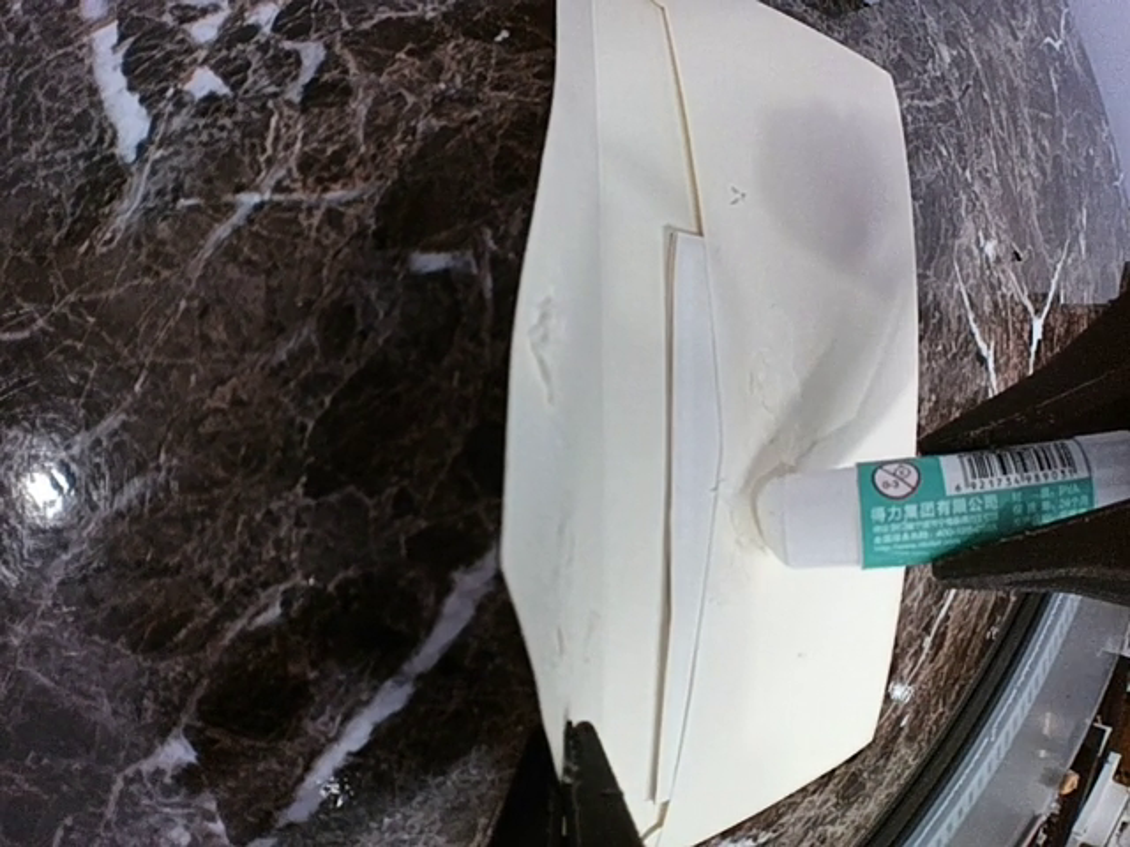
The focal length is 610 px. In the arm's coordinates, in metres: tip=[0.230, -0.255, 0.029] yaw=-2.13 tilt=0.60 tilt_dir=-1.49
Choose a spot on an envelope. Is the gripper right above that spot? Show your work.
Envelope: pixel (715, 322)
Where the gripper would land: (521, 705)
Error right in the picture ≈ 0.044 m
Error up in the picture ≈ 0.073 m
Picture right, in the arm's axes = (cos(yaw), sin(yaw)) = (cos(-2.13), sin(-2.13)) = (-0.531, -0.848)
Picture up, in the arm's axes = (-sin(yaw), cos(yaw)) = (0.848, -0.531)
Move = error right * picture right + error up * picture up = 0.044 * (-0.531, -0.848) + 0.073 * (0.848, -0.531) = (0.039, -0.076) m
New position = tip + move = (0.230, -0.255) + (0.039, -0.076) = (0.269, -0.331) m
Distance to move = sqrt(0.039^2 + (-0.076)^2) = 0.085 m
Lined up (within 0.02 m)? 0.085 >= 0.02, so no
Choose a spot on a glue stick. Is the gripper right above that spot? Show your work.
Glue stick: pixel (901, 512)
Where the gripper would land: (521, 705)
Error right in the picture ≈ 0.065 m
Error up in the picture ≈ 0.035 m
Picture right, in the arm's axes = (cos(yaw), sin(yaw)) = (cos(-2.13), sin(-2.13)) = (-0.531, -0.848)
Picture up, in the arm's axes = (-sin(yaw), cos(yaw)) = (0.848, -0.531)
Move = error right * picture right + error up * picture up = 0.065 * (-0.531, -0.848) + 0.035 * (0.848, -0.531) = (-0.005, -0.074) m
New position = tip + move = (0.230, -0.255) + (-0.005, -0.074) = (0.225, -0.329) m
Distance to move = sqrt((-0.005)^2 + (-0.074)^2) = 0.074 m
Lined up (within 0.02 m)? 0.074 >= 0.02, so no
